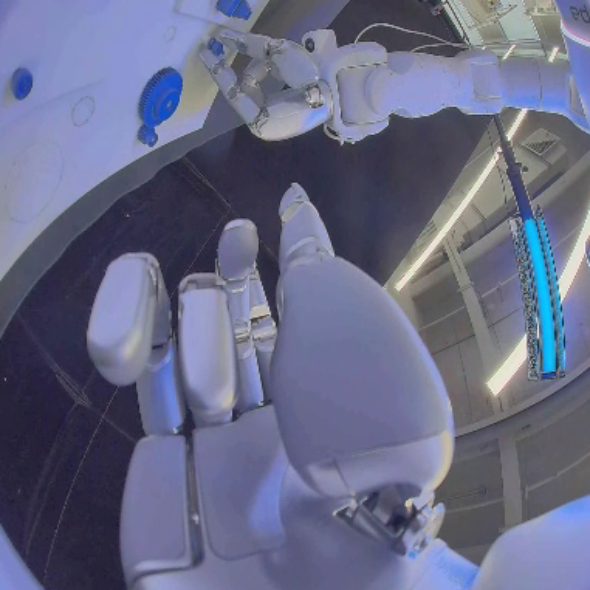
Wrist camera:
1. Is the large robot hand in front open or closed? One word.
Open
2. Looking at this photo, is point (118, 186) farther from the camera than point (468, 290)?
no
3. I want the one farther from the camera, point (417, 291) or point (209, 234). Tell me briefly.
That would be point (417, 291).
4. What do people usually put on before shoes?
Socks
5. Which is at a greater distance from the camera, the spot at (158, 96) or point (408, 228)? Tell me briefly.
Point (408, 228) sits farther back.
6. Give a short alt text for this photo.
Two white robotic hands near a pale surface with blue parts on it, in a room with bright strip lights.
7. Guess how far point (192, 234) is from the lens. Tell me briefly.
Around 63.2 cm.
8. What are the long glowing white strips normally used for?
They are normally used to light up a room.
